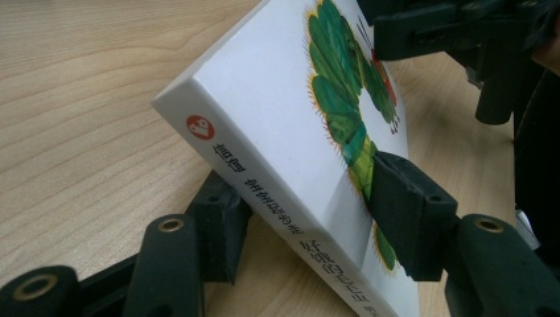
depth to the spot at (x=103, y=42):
152 millimetres.
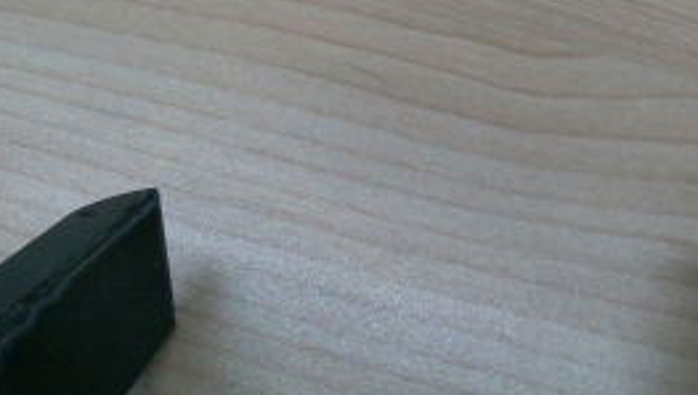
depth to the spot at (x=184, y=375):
96 millimetres.
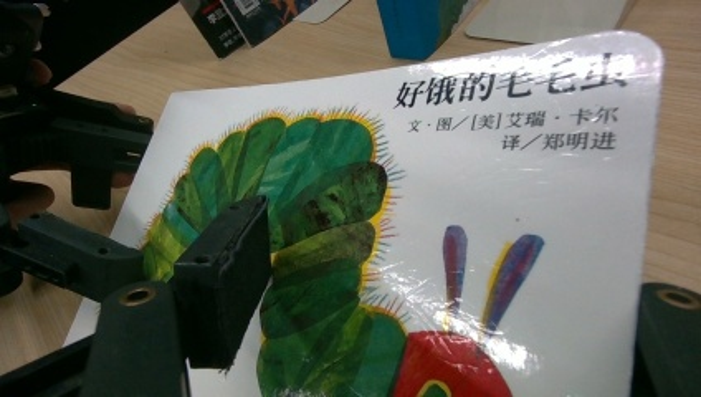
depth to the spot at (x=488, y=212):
75 millimetres.
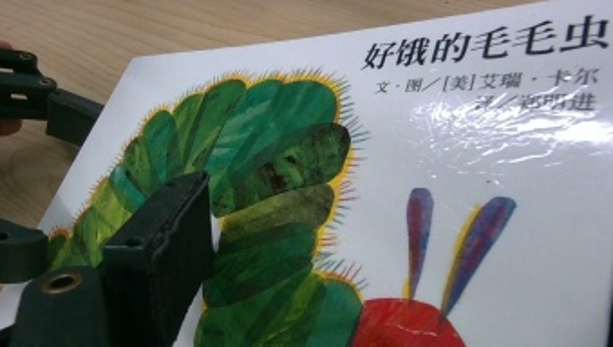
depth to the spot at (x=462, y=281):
70 millimetres.
